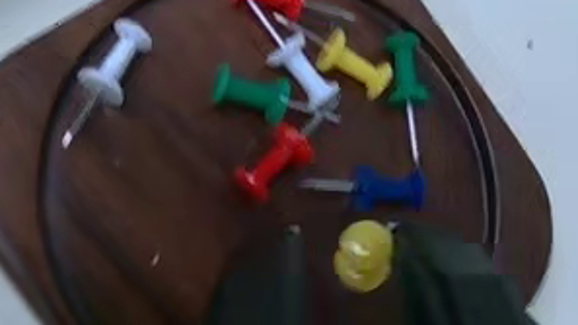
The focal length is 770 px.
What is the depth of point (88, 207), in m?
0.124
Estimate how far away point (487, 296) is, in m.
0.074
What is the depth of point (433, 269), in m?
0.080
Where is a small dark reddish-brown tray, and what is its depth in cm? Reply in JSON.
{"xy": [43, 170], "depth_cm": 12.2}
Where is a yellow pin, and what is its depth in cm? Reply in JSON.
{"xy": [362, 253], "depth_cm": 11.0}
